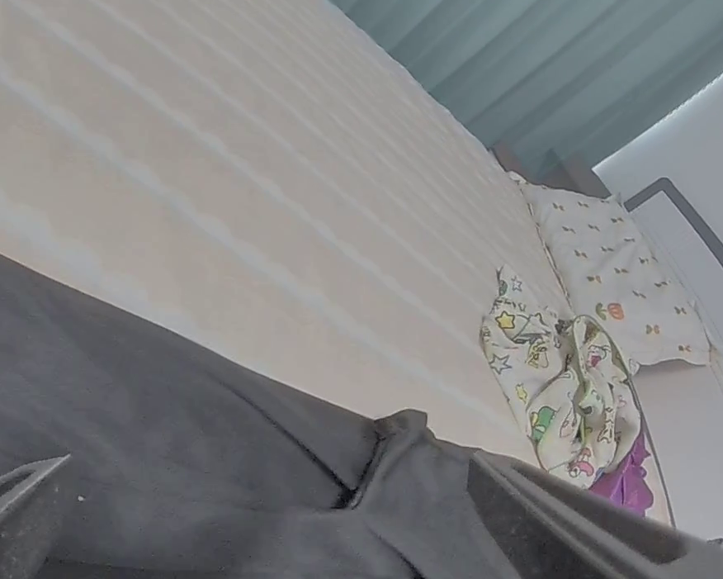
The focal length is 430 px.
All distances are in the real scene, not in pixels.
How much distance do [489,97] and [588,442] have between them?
55.56 inches

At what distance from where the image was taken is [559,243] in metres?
1.191

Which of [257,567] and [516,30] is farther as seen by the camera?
[516,30]

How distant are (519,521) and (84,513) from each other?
13.9 centimetres

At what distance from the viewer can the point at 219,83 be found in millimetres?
353

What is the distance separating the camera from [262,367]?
237 millimetres

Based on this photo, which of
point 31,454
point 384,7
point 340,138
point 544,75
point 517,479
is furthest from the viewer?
point 544,75

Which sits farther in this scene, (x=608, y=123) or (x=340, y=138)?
(x=608, y=123)

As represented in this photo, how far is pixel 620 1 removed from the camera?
1.251m

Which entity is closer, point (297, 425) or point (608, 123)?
point (297, 425)

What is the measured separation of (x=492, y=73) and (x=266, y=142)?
1.417 m

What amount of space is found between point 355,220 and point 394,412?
0.189 meters

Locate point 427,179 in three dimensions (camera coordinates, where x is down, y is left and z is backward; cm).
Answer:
(-17.2, -10.9, -67.5)

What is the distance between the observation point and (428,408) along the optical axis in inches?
13.67

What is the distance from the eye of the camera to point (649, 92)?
1499 millimetres

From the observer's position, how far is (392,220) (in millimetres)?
478

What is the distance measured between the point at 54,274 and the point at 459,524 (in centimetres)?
28.9

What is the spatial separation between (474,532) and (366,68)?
0.814 meters

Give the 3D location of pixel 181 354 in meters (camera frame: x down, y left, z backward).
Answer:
(0.032, 0.083, -0.188)

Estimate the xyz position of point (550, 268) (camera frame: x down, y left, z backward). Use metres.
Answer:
(-0.048, -0.497, -1.106)

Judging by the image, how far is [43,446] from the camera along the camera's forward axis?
123 millimetres

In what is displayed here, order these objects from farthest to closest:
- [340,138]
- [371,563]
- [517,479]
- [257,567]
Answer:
[340,138], [371,563], [257,567], [517,479]

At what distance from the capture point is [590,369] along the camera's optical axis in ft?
1.750
